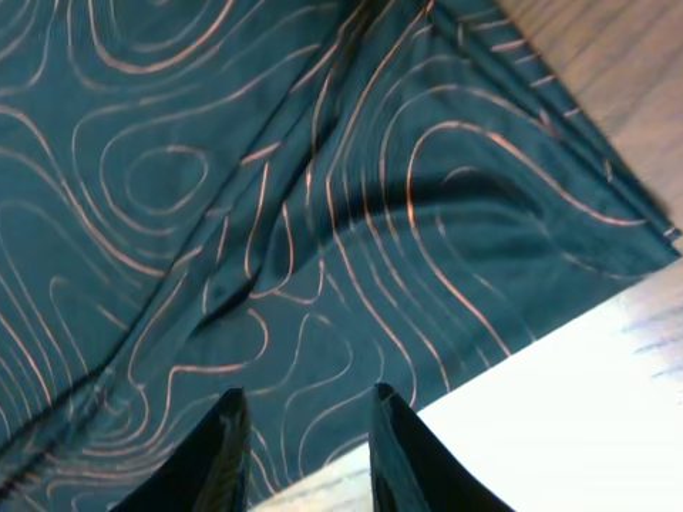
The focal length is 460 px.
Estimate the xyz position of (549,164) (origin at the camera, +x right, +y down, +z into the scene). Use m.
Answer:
(0.080, -0.036, 0.184)

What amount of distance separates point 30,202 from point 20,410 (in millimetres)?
148

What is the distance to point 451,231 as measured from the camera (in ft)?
0.65

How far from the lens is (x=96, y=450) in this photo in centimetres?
28.3

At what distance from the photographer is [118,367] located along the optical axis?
0.26m

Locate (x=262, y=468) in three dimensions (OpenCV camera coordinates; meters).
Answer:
(-0.046, 0.125, 0.267)

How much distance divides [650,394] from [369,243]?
0.14 m

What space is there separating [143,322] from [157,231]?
5.5 centimetres

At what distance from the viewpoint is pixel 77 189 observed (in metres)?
0.22

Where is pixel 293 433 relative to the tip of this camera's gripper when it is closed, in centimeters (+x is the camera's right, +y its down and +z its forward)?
(-1.9, 6.3, 15.9)

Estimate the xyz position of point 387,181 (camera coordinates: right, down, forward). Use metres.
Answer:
(0.019, -0.031, 0.195)

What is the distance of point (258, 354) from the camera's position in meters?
0.24

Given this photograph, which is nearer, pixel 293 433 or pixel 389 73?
pixel 389 73

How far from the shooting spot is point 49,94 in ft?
0.66

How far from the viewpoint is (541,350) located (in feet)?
0.70

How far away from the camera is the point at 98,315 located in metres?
0.24

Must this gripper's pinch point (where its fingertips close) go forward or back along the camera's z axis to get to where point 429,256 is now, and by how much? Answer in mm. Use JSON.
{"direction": "forward", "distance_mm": 110}

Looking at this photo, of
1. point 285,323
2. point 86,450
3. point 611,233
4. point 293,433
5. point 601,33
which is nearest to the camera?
point 601,33

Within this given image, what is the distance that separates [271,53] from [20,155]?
13.7cm

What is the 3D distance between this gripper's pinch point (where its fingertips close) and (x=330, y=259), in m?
0.12

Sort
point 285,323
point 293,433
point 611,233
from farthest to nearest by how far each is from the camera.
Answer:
point 293,433 → point 285,323 → point 611,233

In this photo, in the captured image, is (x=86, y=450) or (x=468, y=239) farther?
(x=86, y=450)

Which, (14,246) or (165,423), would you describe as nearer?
(14,246)

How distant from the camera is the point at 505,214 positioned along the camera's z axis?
7.62 inches

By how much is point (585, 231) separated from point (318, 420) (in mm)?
158

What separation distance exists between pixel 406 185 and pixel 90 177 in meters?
0.15

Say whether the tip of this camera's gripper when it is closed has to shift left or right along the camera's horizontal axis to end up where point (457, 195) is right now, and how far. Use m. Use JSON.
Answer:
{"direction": "right", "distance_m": 0.055}
